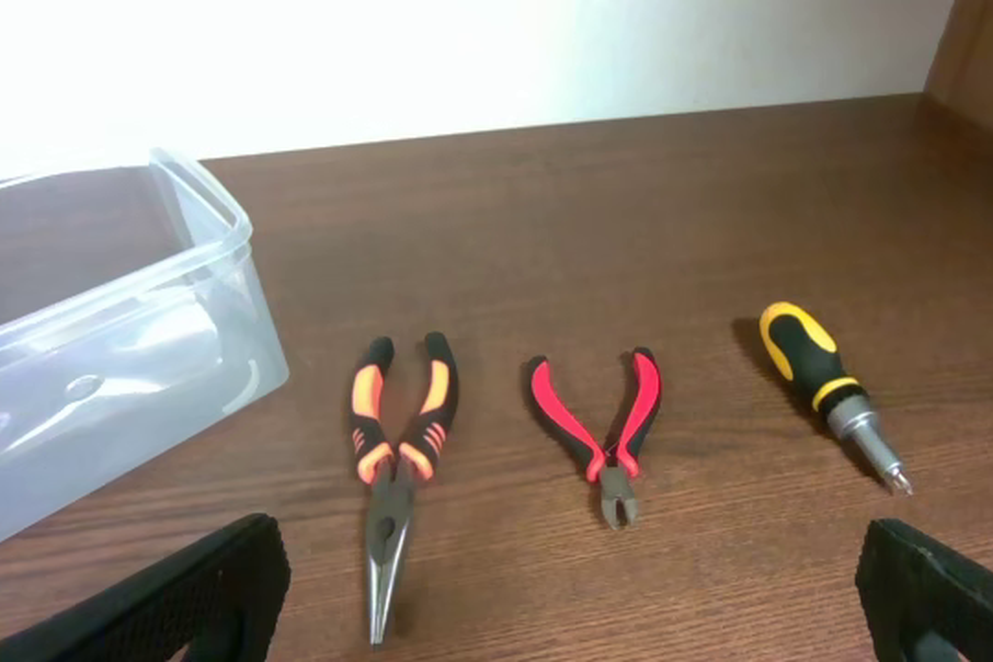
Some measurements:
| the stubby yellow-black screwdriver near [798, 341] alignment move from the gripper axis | right by 0.119 metres, down by 0.065 metres |
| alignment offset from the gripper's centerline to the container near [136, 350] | left by 0.185 metres, down by 0.041 metres |
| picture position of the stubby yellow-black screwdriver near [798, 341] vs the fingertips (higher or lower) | higher |
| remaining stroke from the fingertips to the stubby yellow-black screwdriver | 0.212 metres |
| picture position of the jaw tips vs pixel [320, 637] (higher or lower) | higher |
